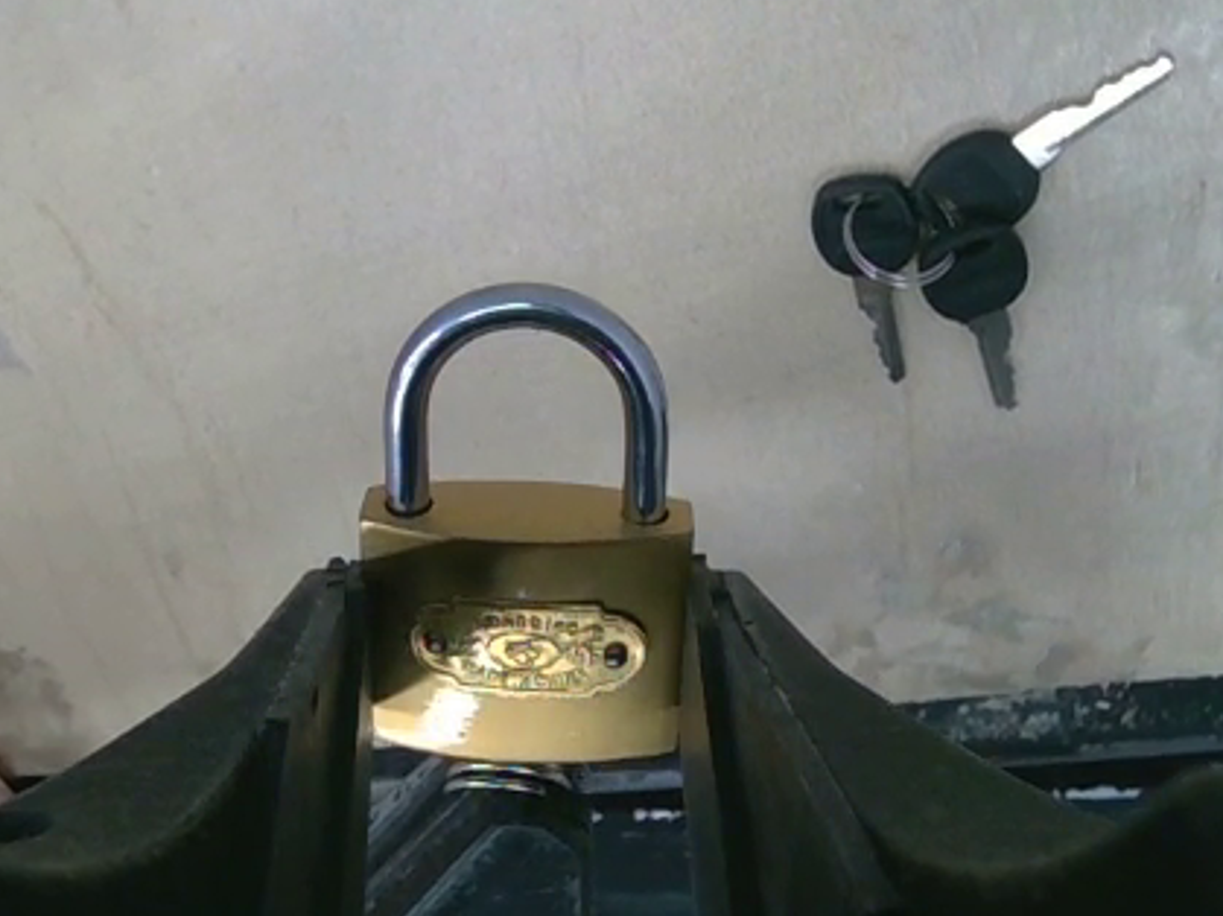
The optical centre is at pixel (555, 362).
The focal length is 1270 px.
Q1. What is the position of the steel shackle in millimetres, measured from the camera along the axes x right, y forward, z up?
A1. (-6, 131, 5)

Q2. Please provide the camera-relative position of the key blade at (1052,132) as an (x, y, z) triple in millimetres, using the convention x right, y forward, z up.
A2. (100, 253, 46)

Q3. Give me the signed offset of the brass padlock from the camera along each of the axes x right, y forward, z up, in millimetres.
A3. (-4, 136, -22)

